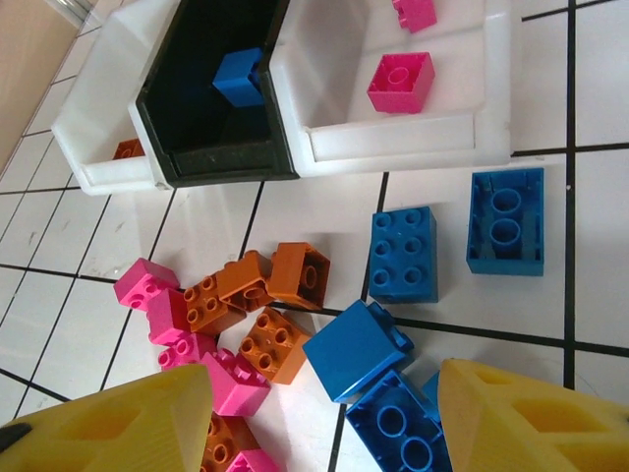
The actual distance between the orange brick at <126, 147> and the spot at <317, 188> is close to 222mm.
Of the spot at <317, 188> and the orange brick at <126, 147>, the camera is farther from the orange brick at <126, 147>.
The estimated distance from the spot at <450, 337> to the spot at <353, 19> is 235mm.
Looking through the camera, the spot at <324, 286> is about 236mm away.
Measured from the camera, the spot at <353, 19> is 285mm away.
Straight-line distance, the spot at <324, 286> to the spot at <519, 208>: 114mm.
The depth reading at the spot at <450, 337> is 192mm.
